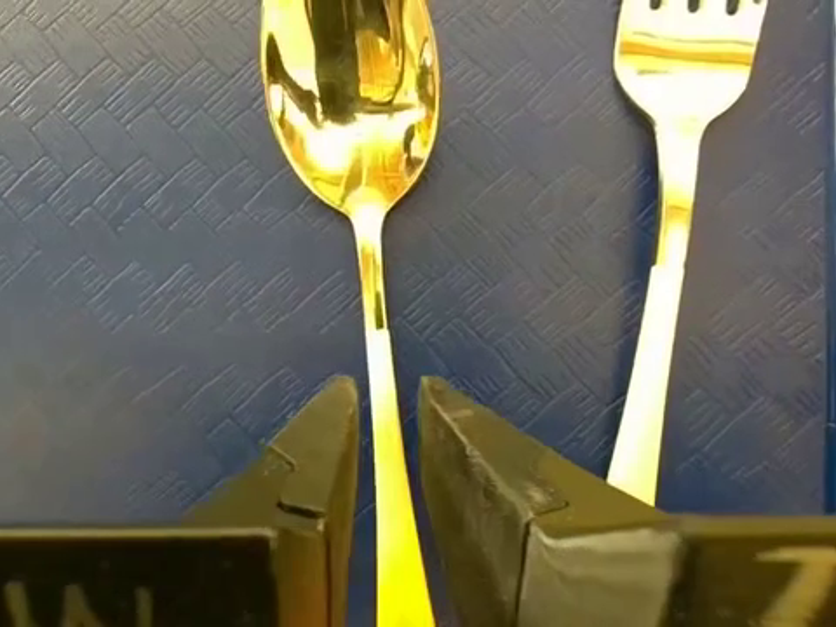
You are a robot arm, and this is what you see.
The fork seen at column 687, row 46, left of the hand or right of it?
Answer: right
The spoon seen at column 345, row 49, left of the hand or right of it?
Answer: left
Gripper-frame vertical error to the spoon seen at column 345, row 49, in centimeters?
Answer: 6.5 up
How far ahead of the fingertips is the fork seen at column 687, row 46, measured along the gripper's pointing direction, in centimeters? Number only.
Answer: 2.4
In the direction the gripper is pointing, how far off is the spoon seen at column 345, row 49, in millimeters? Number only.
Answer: 29
